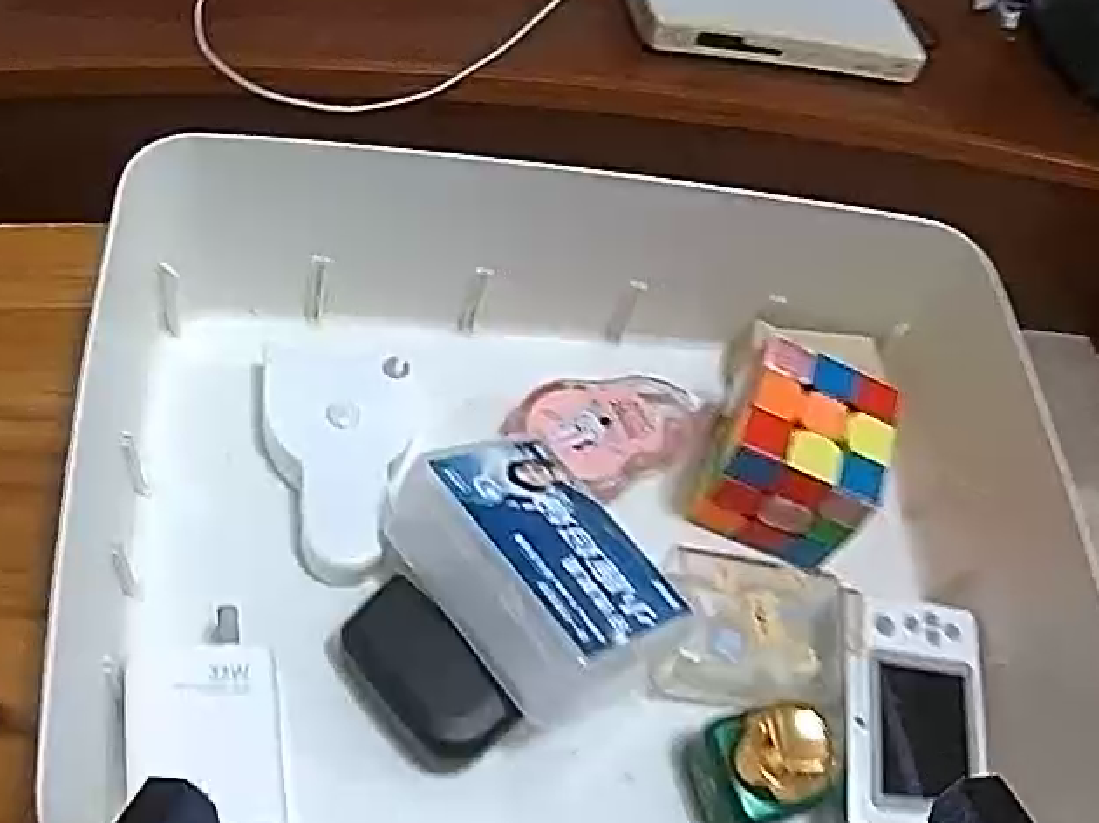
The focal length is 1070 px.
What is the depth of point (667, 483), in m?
0.391
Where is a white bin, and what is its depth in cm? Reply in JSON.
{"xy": [506, 274], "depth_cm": 37.6}
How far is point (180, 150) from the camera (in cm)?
30.5
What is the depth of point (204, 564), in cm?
33.0
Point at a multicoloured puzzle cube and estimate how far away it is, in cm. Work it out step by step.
Position in the image: (806, 440)
Opposite edges: (721, 423), (886, 485)
Size in the image = √((886 − 721)² + (485 − 423)²) = 176 px
True size ≈ 5.9 cm
Depth = focal length × true size / size in the image = 1070 × 5.9 / 176 = 35.9 cm
